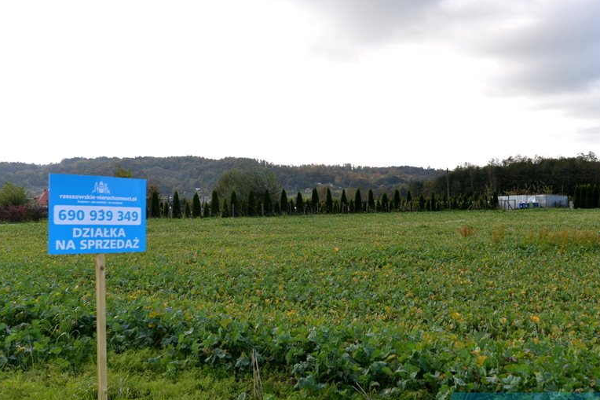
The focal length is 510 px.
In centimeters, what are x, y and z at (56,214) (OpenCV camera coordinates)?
(-157, 9, 323)

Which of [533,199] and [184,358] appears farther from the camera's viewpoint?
[533,199]

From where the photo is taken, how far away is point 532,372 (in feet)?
12.9

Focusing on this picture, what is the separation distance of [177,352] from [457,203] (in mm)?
42704

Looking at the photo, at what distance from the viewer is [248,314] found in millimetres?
6755

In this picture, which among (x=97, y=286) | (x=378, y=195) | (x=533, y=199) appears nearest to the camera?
(x=97, y=286)

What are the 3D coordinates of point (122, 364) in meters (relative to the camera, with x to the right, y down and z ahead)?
(-1.71, 1.59, 4.87)

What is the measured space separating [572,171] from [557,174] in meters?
2.16

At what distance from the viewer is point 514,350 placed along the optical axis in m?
4.50

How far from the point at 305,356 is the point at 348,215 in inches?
1260

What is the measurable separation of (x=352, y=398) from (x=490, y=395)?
104cm

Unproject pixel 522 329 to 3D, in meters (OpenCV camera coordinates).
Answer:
(2.90, 1.69, 6.67)

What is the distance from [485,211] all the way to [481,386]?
1447 inches

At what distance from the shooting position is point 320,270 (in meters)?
10.9

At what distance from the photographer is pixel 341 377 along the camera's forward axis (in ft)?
14.4

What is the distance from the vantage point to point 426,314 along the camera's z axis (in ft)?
24.3

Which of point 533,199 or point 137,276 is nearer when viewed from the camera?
point 137,276

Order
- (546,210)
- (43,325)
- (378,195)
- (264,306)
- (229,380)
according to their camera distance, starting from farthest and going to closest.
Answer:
1. (378,195)
2. (546,210)
3. (264,306)
4. (43,325)
5. (229,380)

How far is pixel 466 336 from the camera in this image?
633 centimetres

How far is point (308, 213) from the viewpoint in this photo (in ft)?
141

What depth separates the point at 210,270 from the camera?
11015mm

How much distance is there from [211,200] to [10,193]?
680 inches

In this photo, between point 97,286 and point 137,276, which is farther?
point 137,276
